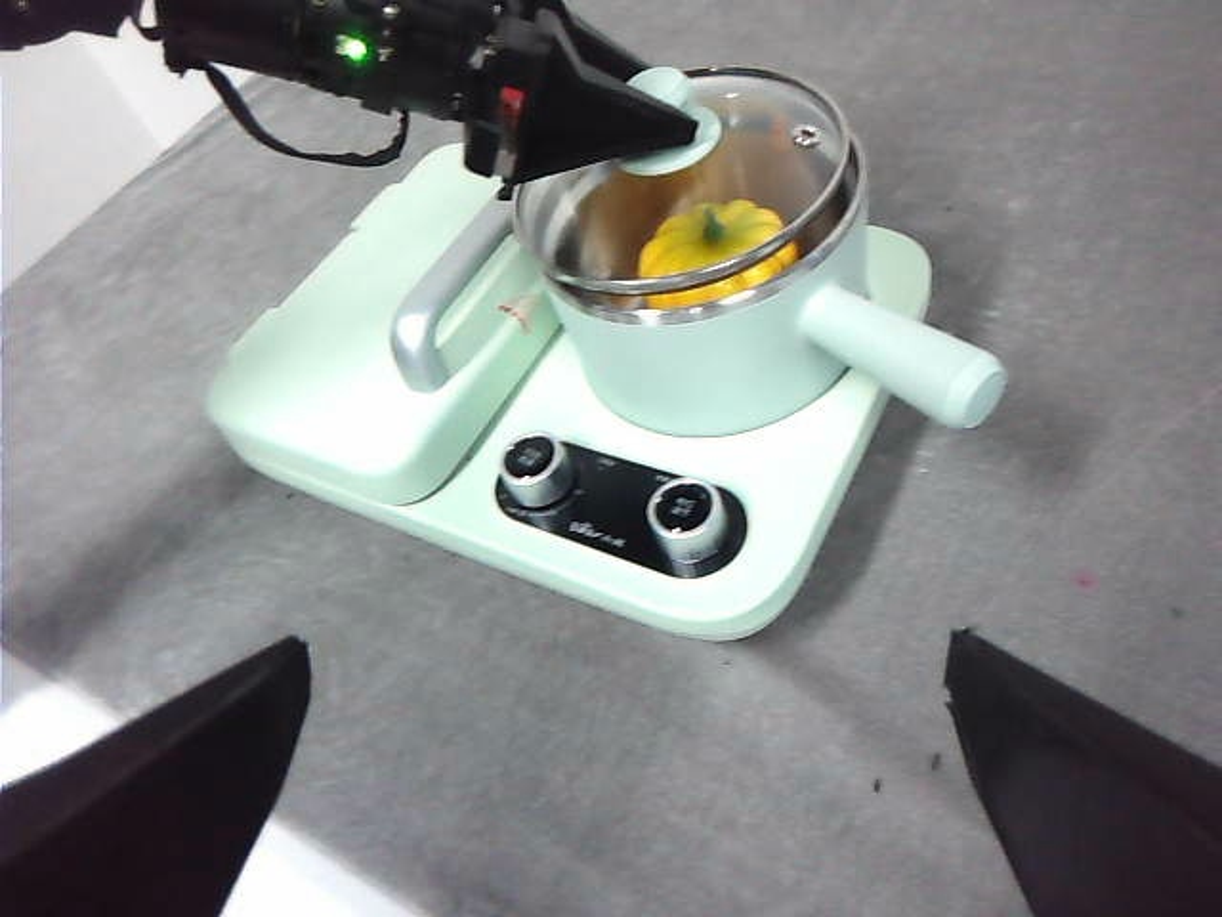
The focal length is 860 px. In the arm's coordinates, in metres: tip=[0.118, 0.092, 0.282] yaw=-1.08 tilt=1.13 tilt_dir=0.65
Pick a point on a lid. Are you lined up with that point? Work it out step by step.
Lid: at (783, 134)
Spot straight below the gripper: below the picture
Gap right in the picture ≈ 0.040 m
Gap up in the picture ≈ 0.317 m
Picture right, in the arm's axes = (cos(yaw), sin(yaw)) = (cos(-1.08), sin(-1.08)) = (0.471, -0.882)
Picture up, in the arm's axes = (-sin(yaw), cos(yaw)) = (0.882, 0.471)
Move = gap right * picture right + gap up * picture up = 0.040 * (0.471, -0.882) + 0.317 * (0.882, 0.471) = (0.298, 0.114) m
Target = tip + move = (0.118, 0.092) + (0.298, 0.114) = (0.416, 0.206) m
Distance to move = sqrt(0.298^2 + 0.114^2) = 0.319 m
Lined up (within 0.02 m)? 0.319 >= 0.02, so no
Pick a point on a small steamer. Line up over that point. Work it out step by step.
Small steamer: at (726, 365)
Spot straight below the gripper: below the picture
Gap right in the picture ≈ -0.004 m
Gap up in the picture ≈ 0.223 m
Picture right, in the arm's axes = (cos(yaw), sin(yaw)) = (cos(-1.08), sin(-1.08)) = (0.471, -0.882)
Picture up, in the arm's axes = (-sin(yaw), cos(yaw)) = (0.882, 0.471)
Move = gap right * picture right + gap up * picture up = -0.004 * (0.471, -0.882) + 0.223 * (0.882, 0.471) = (0.195, 0.109) m
Target = tip + move = (0.118, 0.092) + (0.195, 0.109) = (0.313, 0.201) m
Distance to move = sqrt(0.195^2 + 0.109^2) = 0.223 m
Lined up already (within 0.02 m)? 0.223 >= 0.02, so no
